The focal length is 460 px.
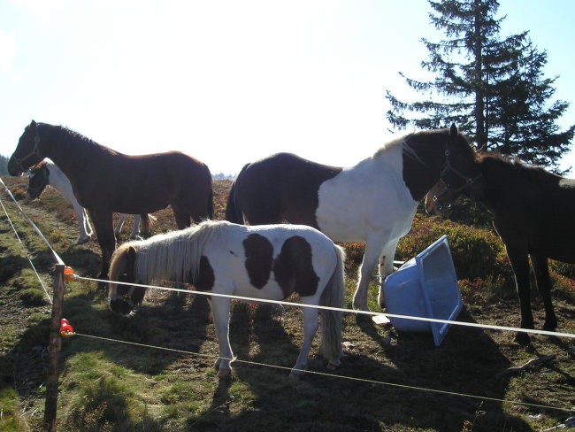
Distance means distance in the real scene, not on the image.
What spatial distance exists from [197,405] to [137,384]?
2.65ft

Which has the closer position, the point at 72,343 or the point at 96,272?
the point at 72,343

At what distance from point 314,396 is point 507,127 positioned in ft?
57.7

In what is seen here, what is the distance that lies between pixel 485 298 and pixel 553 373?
292 centimetres

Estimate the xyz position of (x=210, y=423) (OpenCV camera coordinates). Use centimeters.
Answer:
(-70, 190, 422)

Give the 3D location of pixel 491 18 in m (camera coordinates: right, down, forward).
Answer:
(9.09, -8.81, 20.56)

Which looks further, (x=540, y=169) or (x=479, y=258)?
(x=479, y=258)

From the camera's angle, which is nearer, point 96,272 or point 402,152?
point 402,152

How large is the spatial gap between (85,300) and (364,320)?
452 cm

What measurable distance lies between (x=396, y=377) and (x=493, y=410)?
105 cm

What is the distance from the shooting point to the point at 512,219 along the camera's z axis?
20.5 feet

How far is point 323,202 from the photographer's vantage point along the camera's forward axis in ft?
24.2

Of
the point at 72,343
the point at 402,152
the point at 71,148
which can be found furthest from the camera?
the point at 71,148

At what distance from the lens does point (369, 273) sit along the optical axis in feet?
23.0

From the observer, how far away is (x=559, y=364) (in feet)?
18.3

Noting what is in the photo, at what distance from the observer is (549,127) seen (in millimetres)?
18734

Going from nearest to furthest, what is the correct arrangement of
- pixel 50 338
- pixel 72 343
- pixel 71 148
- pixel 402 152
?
pixel 50 338 < pixel 72 343 < pixel 402 152 < pixel 71 148

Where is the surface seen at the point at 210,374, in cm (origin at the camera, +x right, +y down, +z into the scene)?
(-87, 179, 520)

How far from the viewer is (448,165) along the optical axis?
6977mm

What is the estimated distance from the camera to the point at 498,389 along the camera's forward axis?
195 inches

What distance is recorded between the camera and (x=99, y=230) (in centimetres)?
866

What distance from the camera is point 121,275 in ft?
16.2

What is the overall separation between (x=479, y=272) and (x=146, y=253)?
712 centimetres
